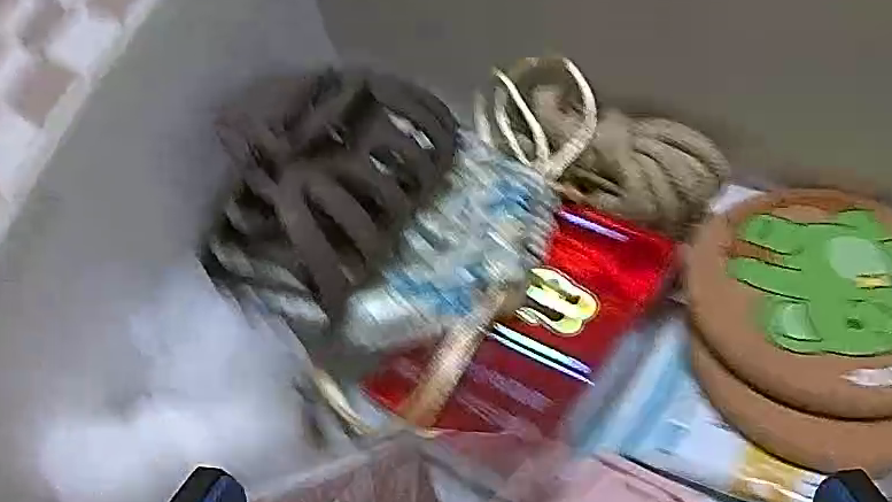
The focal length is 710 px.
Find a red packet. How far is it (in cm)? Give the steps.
Location: (605, 268)
Opposite edges: (516, 310), (606, 363)
Size in pixels = √((606 − 516)² + (363 − 310)²) = 104 px
Physical size ≈ 2.8 cm
Depth = focal length × physical size / size in pixels = 710 × 2.8 / 104 = 19.1 cm
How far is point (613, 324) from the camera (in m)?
0.191
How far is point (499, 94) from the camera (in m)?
0.226
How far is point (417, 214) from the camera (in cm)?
20.2
